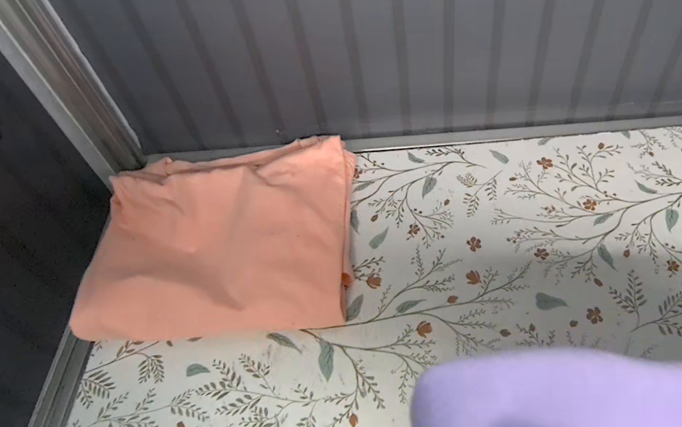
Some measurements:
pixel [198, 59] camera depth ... 0.601 m
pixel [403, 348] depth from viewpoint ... 0.479 m
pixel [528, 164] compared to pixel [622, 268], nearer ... pixel [622, 268]
